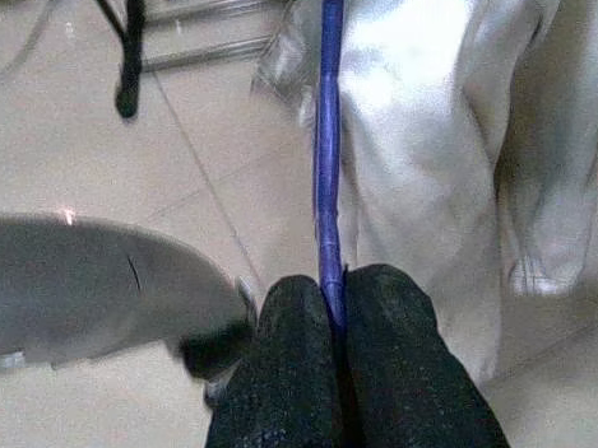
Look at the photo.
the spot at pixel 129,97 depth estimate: 1.15 meters
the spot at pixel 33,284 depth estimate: 0.28 meters
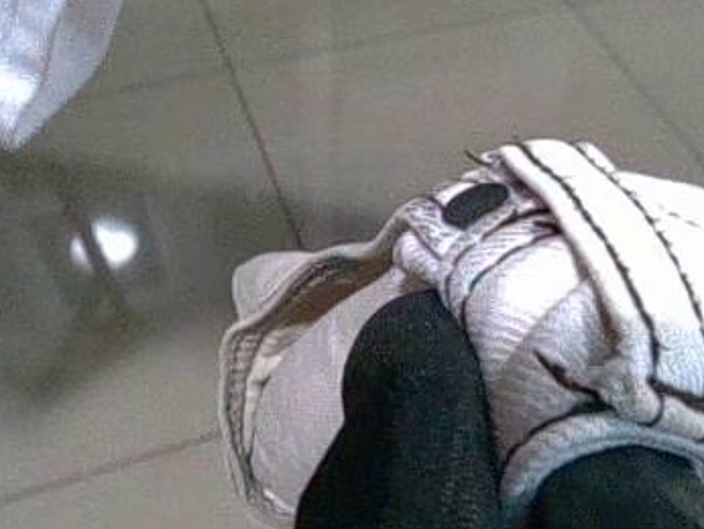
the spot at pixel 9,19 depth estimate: 0.18 meters
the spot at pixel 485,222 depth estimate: 0.08 meters
